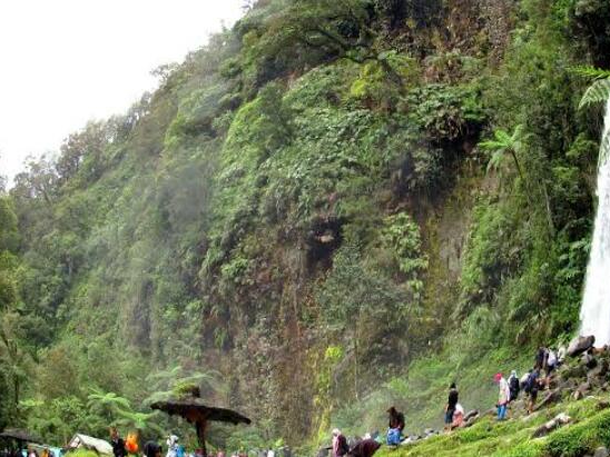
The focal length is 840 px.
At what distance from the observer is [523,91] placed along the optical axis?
77.8 ft

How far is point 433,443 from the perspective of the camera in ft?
51.0

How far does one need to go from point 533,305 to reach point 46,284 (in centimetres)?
3454

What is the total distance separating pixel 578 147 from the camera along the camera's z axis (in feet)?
70.2

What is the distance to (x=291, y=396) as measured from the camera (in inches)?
1147

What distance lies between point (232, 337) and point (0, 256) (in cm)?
972

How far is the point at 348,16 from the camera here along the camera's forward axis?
103 ft

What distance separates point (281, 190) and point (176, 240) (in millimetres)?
8571

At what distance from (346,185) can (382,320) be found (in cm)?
549

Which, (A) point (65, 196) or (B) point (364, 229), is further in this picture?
(A) point (65, 196)

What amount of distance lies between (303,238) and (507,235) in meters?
8.92

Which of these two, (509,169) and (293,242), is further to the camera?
(293,242)

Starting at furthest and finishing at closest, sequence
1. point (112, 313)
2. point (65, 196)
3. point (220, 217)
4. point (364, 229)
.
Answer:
1. point (65, 196)
2. point (112, 313)
3. point (220, 217)
4. point (364, 229)

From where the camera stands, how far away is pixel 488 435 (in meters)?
14.7

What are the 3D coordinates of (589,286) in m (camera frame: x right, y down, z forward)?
(6.76, 1.38, 19.82)

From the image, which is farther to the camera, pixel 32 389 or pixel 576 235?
pixel 32 389

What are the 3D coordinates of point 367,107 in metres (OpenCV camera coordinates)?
(2.43, -4.69, 32.48)

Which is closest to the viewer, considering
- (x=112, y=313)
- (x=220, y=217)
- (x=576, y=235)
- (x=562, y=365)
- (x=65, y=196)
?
(x=562, y=365)

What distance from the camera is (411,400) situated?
24.0 m

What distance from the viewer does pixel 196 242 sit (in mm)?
37085

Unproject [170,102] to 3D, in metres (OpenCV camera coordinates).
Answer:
(-7.69, -7.21, 48.45)

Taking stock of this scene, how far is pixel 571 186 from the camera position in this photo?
21752 millimetres

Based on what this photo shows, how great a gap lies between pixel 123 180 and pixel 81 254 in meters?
6.02
